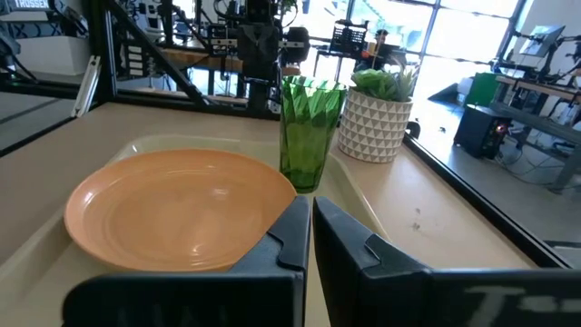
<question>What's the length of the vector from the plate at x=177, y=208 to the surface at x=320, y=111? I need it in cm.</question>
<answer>Around 22.3 cm, point to point.</answer>
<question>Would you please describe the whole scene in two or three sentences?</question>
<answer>A light-coloured tabletop holds a pale tray with an orange dish and a green tumbler, and a plant in a white patterned pot stands just behind. Black gripper fingers reach in from the bottom of the view. The background is a bright room with large windows, cluttered with equipment and workbenches.</answer>
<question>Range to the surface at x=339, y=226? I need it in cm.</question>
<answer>Estimated at 8.0 cm.</answer>
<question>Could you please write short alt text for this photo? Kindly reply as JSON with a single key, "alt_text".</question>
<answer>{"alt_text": "An orange dish and a green glass on a pale tray, with a potted plant nearby and black gripper fingers in the foreground."}</answer>
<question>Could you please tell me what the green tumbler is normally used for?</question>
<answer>It is normally used for holding a drink.</answer>
